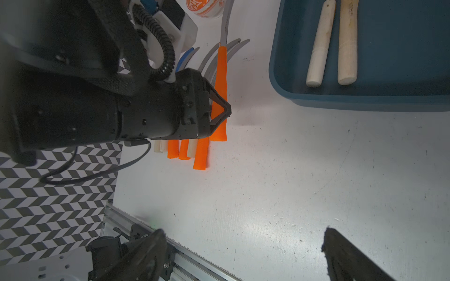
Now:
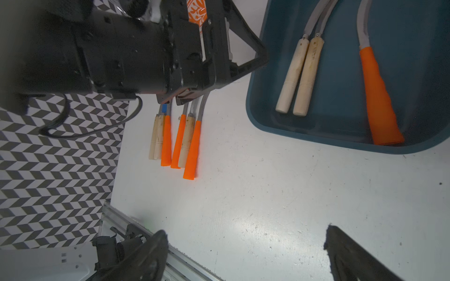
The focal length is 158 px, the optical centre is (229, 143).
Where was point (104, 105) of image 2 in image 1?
hidden
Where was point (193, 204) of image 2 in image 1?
[204, 197]
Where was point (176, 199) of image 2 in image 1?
[186, 193]
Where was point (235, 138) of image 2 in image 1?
[252, 120]
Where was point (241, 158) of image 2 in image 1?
[259, 142]
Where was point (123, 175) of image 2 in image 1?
[126, 173]
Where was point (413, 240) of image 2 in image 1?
out of view
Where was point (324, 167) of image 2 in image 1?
[363, 142]
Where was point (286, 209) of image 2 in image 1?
[318, 195]
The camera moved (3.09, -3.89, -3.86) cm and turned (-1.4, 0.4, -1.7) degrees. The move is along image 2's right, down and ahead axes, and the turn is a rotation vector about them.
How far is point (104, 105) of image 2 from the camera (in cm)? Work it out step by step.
Same point in image 1: hidden, so can't triangulate
Estimated depth ~ 57.4 cm
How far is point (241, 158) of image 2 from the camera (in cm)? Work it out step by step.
Same point in image 1: (259, 142)
Lens distortion: small
Without the rotation = (259, 142) rotated by (1.4, -0.4, 1.7) degrees = (258, 139)
Disparity in y = 139 - 158 = -19 px
Pixels from centre = 139 - 143 = -4 px
Depth = (focal length * move down - pixels from centre * move ahead) / disparity = (158 * (-3.89) - (-4) * (-3.86)) / (-19) = (-614.62 - 15.44) / (-19) = -630.06 / (-19) = 33.2 cm
